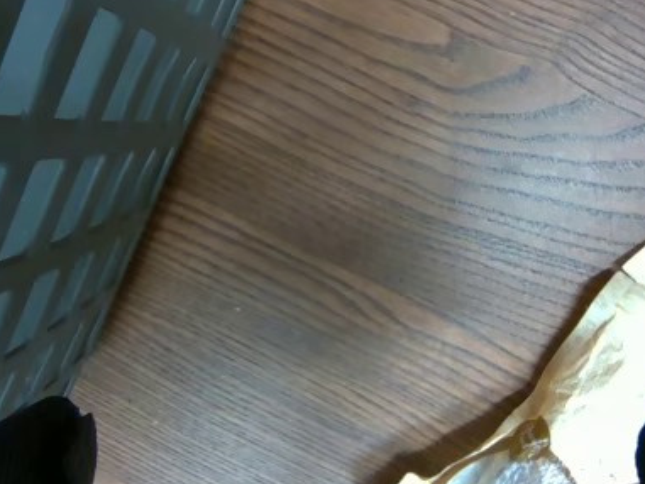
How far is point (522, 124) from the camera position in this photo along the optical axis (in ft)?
0.823

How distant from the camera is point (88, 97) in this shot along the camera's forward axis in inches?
5.21

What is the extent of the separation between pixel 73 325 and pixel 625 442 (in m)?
0.232

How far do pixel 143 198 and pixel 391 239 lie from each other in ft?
0.379

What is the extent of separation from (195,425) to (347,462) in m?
0.083

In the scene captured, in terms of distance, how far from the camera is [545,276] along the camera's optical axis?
0.260 m

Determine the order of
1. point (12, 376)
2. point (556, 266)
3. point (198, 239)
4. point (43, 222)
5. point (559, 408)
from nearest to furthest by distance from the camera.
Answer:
point (43, 222)
point (12, 376)
point (559, 408)
point (556, 266)
point (198, 239)

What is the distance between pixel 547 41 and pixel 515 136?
0.044 m

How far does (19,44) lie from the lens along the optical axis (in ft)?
0.324

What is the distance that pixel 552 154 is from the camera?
0.251 m

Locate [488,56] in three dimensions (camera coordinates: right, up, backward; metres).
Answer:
(0.076, 0.085, -0.248)

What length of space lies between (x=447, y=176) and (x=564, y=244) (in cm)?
6.4

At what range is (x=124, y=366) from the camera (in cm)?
29.5

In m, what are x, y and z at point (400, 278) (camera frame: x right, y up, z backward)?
(0.038, -0.018, -0.269)

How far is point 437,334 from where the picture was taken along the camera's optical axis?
271 millimetres

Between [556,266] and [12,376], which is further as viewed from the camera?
[556,266]

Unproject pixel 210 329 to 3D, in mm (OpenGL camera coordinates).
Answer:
(-57, -45, -286)

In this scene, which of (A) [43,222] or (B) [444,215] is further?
(B) [444,215]

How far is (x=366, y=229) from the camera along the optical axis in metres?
0.267

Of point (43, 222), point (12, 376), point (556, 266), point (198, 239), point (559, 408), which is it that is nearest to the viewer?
point (43, 222)

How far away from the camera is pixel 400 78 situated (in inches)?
10.04

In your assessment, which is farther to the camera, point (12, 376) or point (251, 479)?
point (251, 479)

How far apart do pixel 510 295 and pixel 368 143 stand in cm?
10.1
